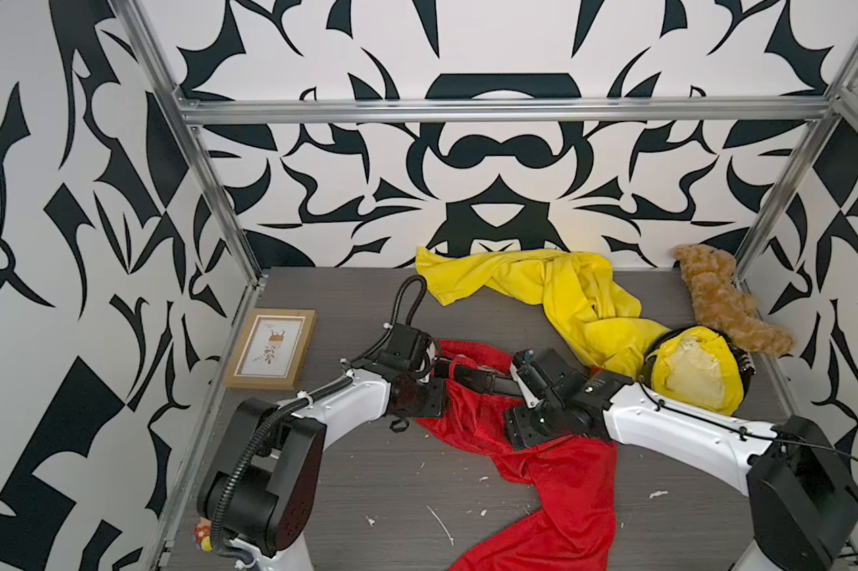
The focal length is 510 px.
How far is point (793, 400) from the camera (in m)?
1.072
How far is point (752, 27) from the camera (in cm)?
84.5
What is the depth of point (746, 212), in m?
1.140
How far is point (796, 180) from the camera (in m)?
1.044
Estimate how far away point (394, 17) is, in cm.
83.0
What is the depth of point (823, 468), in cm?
47.6
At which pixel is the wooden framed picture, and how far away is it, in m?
(273, 347), 1.066 m
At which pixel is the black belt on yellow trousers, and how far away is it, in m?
(746, 366), 1.027 m
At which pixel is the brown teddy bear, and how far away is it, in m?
(719, 301), 1.069 m
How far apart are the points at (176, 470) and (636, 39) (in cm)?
113.1
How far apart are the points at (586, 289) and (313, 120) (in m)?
0.654
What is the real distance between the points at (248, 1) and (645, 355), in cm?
92.3
